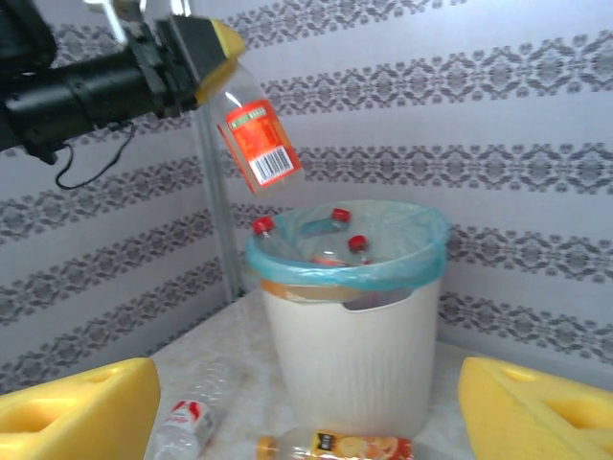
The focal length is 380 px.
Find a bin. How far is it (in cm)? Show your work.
Position in the image: (358, 363)
Edges: (266, 308), (436, 323)
Size in the image = √((436 − 266)² + (323 − 308)²) = 171 px
True size ≈ 22.3 cm
Depth = focal length × true size / size in the image = 380 × 22.3 / 171 = 49.6 cm
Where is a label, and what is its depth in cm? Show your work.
Position in the image: (330, 446)
Edges: (311, 445), (411, 445)
Size in the image = 411 − 311 = 100 px
True size ≈ 12.3 cm
Depth = focal length × true size / size in the image = 380 × 12.3 / 100 = 46.7 cm
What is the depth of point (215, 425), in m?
0.599
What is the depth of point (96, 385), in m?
0.075
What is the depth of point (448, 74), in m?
0.571
